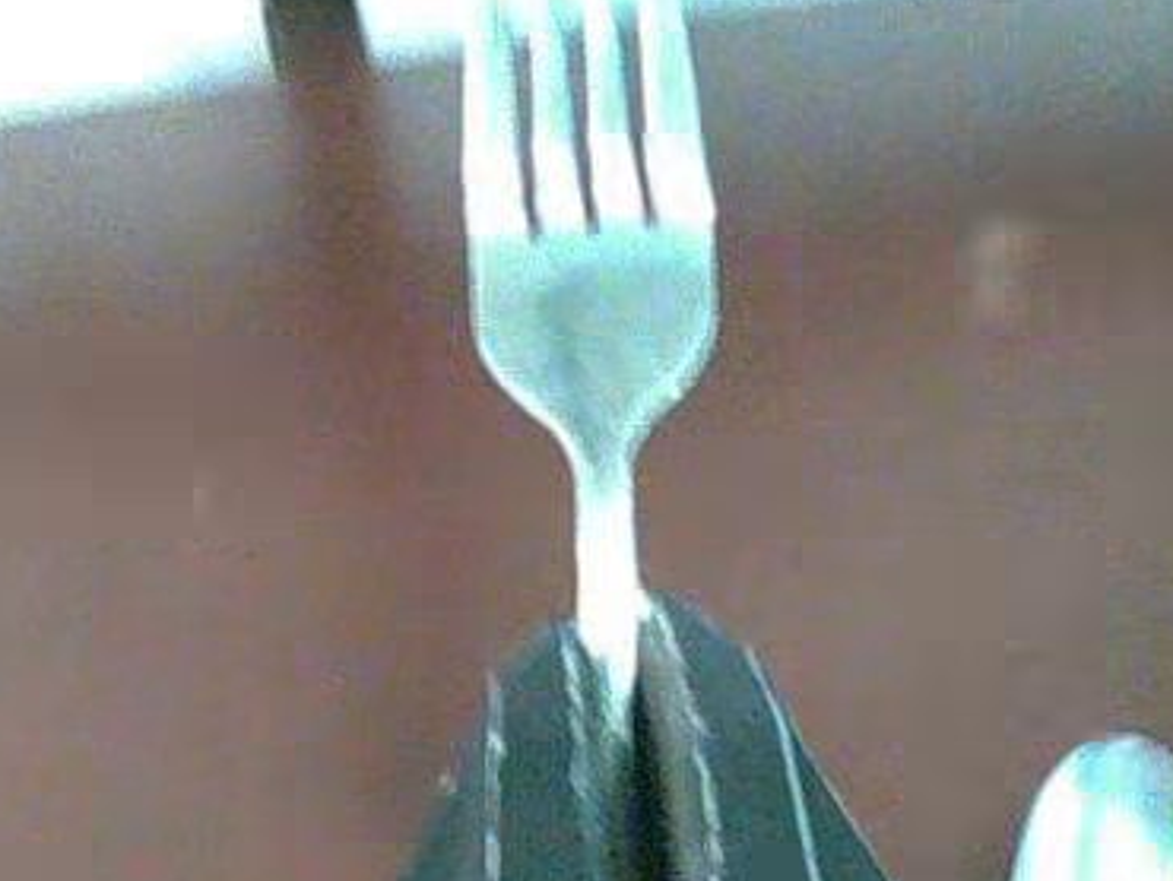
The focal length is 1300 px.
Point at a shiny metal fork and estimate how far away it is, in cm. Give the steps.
Pixel: (594, 312)
Edge pixels: (480, 343), (711, 334)
Size in the image = √((711 - 480)² + (343 - 334)²) = 231 px
Real size ≈ 2.1 cm
Depth = focal length · real size / size in the image = 1300 · 2.1 / 231 = 11.8 cm
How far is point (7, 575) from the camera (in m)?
0.299
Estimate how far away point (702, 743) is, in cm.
8.0
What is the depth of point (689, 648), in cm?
9.0
